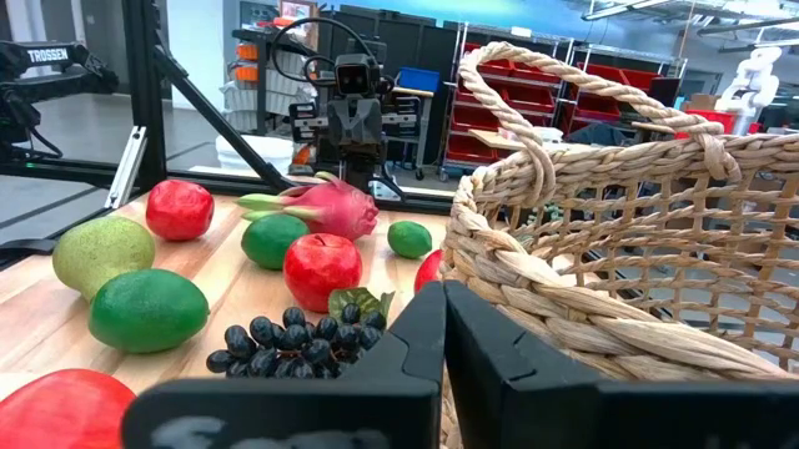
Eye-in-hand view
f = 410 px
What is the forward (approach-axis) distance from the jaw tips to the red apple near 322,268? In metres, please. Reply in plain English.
About 0.254 metres.
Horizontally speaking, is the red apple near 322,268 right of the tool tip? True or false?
False
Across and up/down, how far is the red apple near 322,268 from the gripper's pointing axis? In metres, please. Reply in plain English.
It's 0.087 metres to the left and 0.118 metres down.
